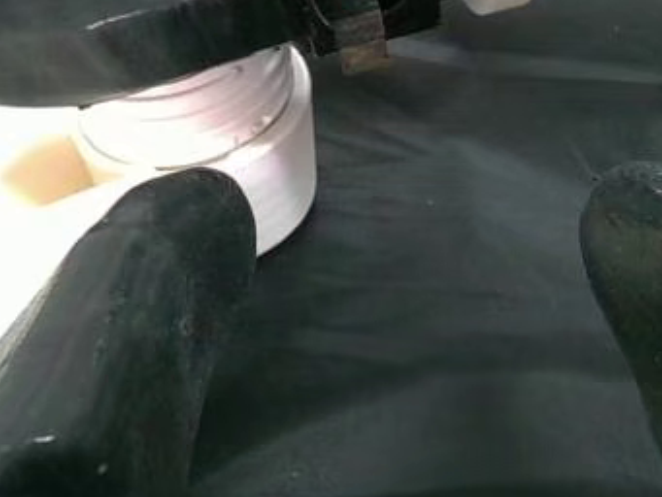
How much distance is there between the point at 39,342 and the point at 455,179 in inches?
6.60

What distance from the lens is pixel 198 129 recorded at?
15.1cm

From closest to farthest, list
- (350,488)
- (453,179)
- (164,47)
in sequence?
(164,47) → (350,488) → (453,179)

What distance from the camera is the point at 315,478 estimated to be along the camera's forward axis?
169 mm

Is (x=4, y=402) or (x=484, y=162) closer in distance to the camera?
(x=4, y=402)

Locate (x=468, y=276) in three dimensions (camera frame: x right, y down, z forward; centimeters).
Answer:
(3.4, 0.7, 19.8)

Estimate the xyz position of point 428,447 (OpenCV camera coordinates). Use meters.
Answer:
(0.020, 0.042, 0.171)

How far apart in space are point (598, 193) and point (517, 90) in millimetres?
149

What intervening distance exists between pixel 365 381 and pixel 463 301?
32mm

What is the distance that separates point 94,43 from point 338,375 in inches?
3.93

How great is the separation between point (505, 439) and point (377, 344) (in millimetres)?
36

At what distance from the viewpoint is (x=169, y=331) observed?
71 mm

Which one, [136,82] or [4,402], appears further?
[136,82]

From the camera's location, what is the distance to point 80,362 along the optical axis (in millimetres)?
61

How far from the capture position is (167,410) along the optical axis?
0.070 m

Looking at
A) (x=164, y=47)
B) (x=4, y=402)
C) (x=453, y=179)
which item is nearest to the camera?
(x=4, y=402)

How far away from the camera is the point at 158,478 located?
0.068m

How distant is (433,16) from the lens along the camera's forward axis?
0.431ft

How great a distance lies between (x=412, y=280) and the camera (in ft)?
0.651

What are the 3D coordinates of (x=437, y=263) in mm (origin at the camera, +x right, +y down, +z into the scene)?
(27, 4, 201)

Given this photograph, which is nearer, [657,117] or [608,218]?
[608,218]

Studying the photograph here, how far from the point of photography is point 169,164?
0.526ft

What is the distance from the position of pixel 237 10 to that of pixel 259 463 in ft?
0.326
